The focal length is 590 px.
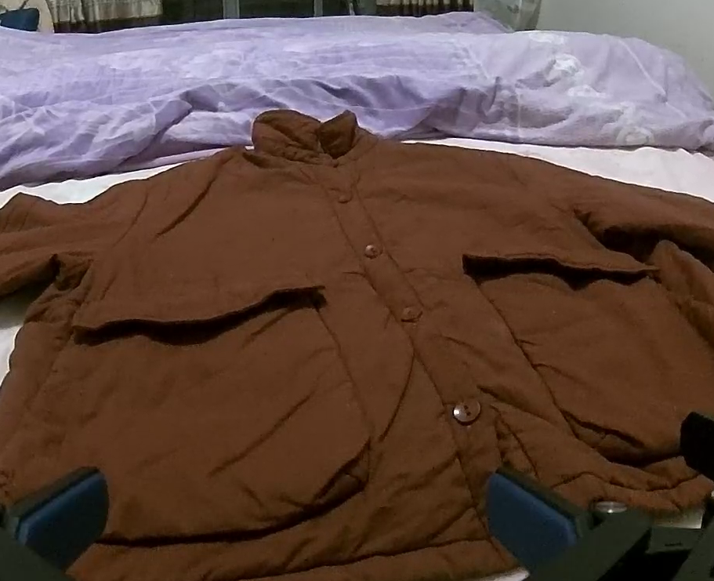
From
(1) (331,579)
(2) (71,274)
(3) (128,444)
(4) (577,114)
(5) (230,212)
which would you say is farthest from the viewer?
(4) (577,114)

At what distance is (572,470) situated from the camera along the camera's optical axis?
28.5 cm

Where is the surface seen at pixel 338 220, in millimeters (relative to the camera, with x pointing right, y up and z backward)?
(-17, 63, -530)

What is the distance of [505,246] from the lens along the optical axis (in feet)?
1.585

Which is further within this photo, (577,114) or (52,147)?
(577,114)

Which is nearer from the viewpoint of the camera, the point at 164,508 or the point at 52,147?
the point at 164,508

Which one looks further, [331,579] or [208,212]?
[208,212]

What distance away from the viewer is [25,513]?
0.092 meters

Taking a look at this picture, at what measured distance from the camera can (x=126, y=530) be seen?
25.5cm

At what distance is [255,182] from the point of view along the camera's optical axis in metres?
0.615

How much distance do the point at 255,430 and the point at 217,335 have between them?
102 mm

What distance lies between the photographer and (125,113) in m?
0.768

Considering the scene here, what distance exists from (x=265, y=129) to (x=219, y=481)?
0.488 metres

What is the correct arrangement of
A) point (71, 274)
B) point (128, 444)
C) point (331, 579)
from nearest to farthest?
1. point (331, 579)
2. point (128, 444)
3. point (71, 274)

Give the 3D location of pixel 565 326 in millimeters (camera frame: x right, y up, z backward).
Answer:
(154, -25, -414)

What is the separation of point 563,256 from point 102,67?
2.899 feet

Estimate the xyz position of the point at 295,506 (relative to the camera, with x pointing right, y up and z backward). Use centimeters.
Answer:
(-2.8, -10.3, -26.9)

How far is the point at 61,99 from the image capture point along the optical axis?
85.7 cm

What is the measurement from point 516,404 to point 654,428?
88 millimetres

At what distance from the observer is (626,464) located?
0.298 metres

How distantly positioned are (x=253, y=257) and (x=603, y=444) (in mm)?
306

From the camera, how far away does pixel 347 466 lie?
0.945ft

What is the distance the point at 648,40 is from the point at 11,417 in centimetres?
216.0
